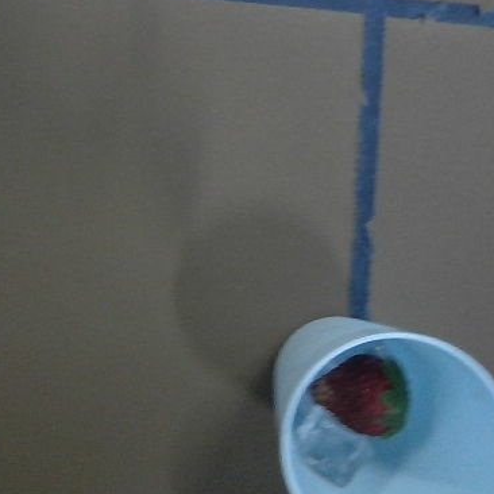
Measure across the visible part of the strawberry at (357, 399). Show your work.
Actual span ~ 3.2 cm
Endpoints: (352, 429), (367, 354)
Apparent span = sqrt((367 - 352)**2 + (429 - 354)**2) = 76 px
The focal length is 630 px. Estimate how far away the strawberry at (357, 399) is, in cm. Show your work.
Depth = focal length * actual span / apparent span = 630 * 3.2 / 76 = 26.5 cm
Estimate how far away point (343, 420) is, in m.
0.268
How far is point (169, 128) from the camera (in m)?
0.286
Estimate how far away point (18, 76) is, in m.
0.284
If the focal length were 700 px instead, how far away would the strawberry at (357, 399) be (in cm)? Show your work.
Depth = focal length * actual span / apparent span = 700 * 3.2 / 76 = 29.5 cm
